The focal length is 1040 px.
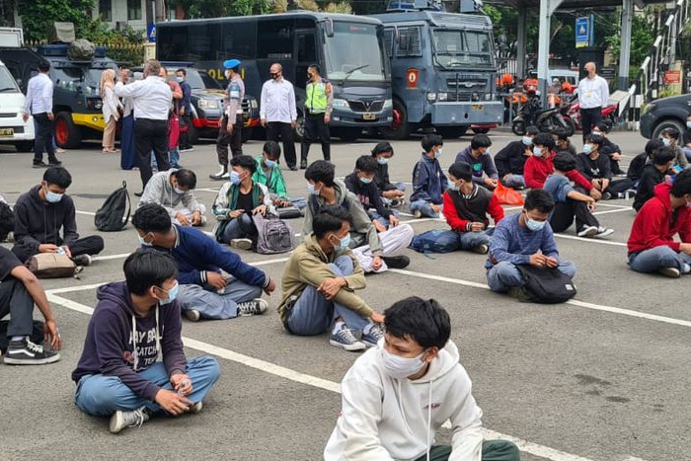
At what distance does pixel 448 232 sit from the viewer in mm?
11242

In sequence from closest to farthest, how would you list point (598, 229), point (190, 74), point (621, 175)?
1. point (598, 229)
2. point (621, 175)
3. point (190, 74)

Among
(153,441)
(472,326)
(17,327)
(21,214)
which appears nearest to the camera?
(153,441)

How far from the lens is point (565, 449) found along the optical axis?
535 centimetres

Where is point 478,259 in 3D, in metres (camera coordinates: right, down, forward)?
(1.39, 0.30, 10.91)

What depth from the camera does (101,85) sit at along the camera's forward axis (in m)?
22.1

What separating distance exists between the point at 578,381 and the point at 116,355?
2916 mm

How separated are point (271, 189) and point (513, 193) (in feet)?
12.8

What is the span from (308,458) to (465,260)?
5.87 m

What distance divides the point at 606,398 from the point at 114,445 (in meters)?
2.90

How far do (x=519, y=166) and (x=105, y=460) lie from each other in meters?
11.4

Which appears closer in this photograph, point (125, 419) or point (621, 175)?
point (125, 419)

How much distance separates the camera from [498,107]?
26.7 metres

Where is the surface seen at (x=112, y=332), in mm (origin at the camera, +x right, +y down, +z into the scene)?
(-1237, 539, 5491)

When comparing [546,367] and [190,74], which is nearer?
[546,367]

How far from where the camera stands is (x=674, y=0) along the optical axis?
97.7 ft

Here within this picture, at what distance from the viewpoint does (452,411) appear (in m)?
4.33

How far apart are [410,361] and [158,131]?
10.8 m

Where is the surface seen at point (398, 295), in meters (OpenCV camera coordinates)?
(0.47, 0.58, 9.22)

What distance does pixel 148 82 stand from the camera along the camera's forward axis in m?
14.2

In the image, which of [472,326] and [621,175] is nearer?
[472,326]

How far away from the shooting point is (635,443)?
5.44 meters

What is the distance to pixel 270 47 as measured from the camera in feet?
82.5
